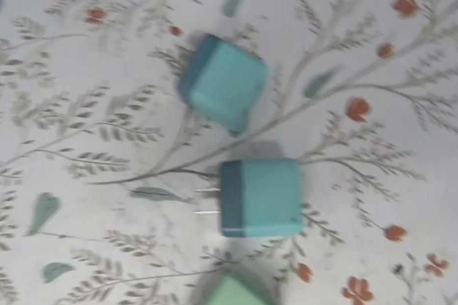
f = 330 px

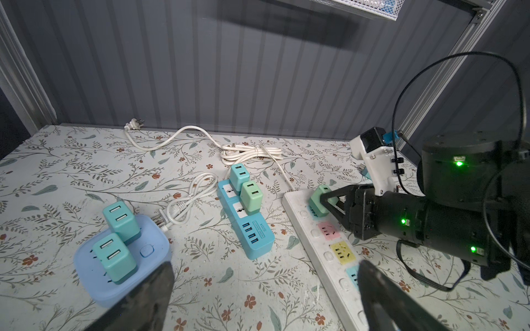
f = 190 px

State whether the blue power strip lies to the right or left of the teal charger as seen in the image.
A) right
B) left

A) right

